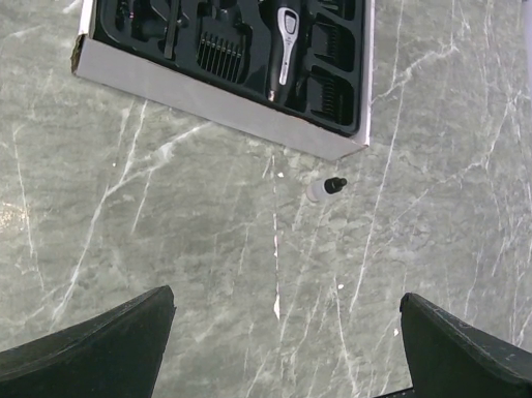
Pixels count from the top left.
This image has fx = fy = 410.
**Question:** Would swinging the camera right bring the white cardboard box located at <99, 62> closer to the middle of the image?
**Answer:** no

**Question:** Would you need to subtract from the white cardboard box located at <99, 62>'s x-coordinate to reach the centre's x?
**Answer:** no

